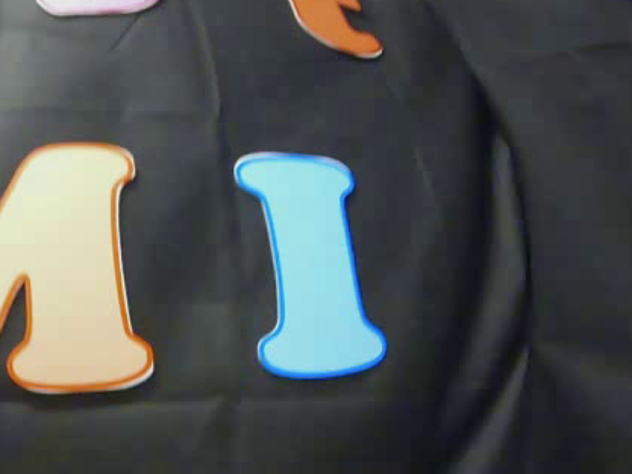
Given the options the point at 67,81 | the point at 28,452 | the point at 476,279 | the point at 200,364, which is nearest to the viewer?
the point at 28,452

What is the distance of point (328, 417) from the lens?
1.718ft

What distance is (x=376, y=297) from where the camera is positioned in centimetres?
60.4

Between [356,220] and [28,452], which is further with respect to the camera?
[356,220]

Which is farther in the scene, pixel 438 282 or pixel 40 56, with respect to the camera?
pixel 438 282

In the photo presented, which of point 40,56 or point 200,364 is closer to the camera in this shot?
point 200,364

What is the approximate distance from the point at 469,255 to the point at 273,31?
479 millimetres

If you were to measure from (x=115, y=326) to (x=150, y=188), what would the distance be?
182mm

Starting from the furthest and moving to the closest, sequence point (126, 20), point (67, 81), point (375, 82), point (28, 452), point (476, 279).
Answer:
point (375, 82)
point (476, 279)
point (126, 20)
point (67, 81)
point (28, 452)

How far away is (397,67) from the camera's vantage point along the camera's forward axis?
865 mm

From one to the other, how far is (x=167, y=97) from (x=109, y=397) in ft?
1.39

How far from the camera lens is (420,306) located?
0.64 metres

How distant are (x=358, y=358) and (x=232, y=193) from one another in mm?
258

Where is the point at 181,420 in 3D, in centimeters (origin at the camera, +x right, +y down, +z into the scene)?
(-12.9, 20.9, 44.3)

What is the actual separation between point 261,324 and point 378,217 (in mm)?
244

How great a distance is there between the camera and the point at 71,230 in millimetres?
453

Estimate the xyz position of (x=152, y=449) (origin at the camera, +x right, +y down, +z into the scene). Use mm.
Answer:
(-153, 239, 419)

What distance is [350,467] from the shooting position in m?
0.53

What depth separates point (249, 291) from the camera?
0.53 meters

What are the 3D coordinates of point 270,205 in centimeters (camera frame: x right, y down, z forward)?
(-5.2, -4.1, 57.9)

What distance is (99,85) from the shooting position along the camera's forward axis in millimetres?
553

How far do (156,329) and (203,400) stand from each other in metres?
0.10

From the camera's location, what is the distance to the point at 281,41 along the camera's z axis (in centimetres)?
74.3
